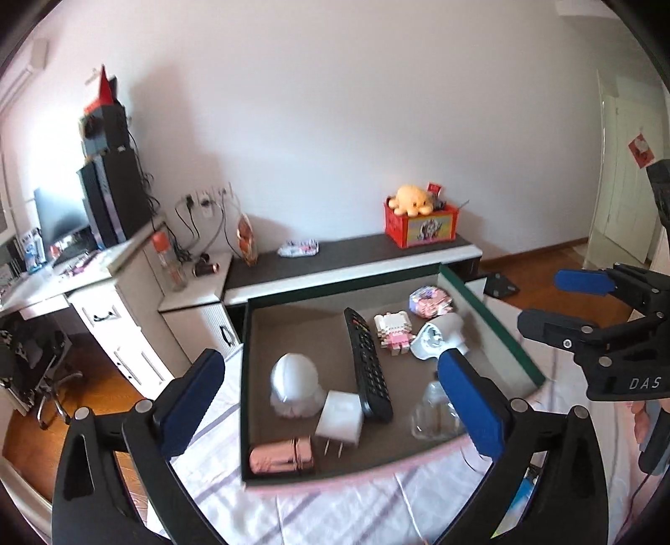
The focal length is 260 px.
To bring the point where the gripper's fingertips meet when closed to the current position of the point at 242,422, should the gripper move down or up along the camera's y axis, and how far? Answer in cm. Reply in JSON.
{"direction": "down", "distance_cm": 8.9}

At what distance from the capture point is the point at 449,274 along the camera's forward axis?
13.24 inches

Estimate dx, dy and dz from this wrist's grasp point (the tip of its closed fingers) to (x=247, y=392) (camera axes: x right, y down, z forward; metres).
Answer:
(-0.078, 0.077, 0.090)

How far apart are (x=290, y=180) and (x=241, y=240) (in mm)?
356

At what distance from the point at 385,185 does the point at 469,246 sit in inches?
20.50

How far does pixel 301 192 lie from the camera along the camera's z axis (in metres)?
1.172

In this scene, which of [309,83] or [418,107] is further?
[418,107]

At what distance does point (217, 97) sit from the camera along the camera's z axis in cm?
86.2

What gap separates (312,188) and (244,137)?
40.7cm

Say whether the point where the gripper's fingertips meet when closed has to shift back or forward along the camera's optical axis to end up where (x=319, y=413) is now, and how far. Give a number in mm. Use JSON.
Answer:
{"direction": "forward", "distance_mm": 99}

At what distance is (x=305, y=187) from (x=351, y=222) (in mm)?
302

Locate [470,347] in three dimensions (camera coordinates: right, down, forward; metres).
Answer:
(0.176, 0.090, 0.281)

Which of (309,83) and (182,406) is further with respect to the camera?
(309,83)

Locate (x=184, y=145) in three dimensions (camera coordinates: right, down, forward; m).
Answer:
(-0.662, -0.598, 0.937)

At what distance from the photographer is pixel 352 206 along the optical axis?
1.255 metres

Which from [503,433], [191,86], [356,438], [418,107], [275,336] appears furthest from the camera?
[418,107]

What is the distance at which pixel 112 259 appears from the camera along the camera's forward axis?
0.654 metres

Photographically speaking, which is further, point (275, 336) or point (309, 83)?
point (309, 83)

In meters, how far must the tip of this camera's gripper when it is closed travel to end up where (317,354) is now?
0.187

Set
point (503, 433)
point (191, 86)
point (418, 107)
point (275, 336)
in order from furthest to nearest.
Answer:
point (418, 107) → point (191, 86) → point (275, 336) → point (503, 433)

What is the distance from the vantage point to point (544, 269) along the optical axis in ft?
5.171

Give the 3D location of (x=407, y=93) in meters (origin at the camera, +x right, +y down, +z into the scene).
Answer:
(0.385, -0.899, 1.000)

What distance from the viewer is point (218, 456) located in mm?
196

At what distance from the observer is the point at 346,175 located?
1.172 meters

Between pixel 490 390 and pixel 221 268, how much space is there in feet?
3.816

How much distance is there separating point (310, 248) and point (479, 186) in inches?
43.26

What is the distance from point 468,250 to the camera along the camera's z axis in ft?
3.632
